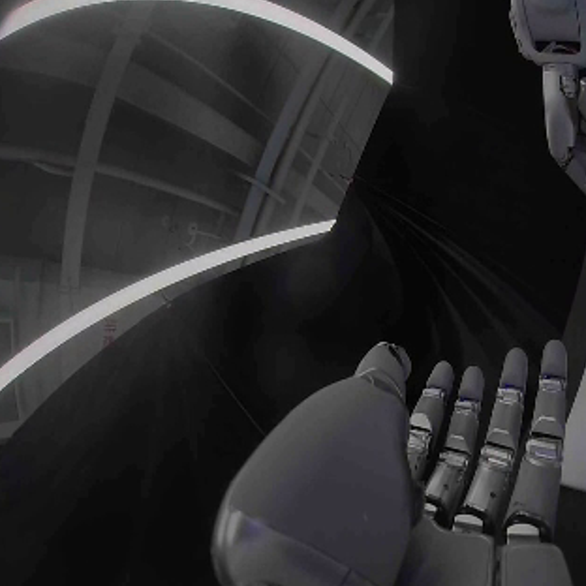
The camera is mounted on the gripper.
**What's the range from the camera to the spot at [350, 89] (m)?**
roughly 2.64 m

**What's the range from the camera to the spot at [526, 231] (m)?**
roughly 0.89 m

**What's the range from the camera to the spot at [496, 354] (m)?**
roughly 0.85 m

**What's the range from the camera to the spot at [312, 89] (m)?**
roughly 2.38 m

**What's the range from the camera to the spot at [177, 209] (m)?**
roughly 2.16 m

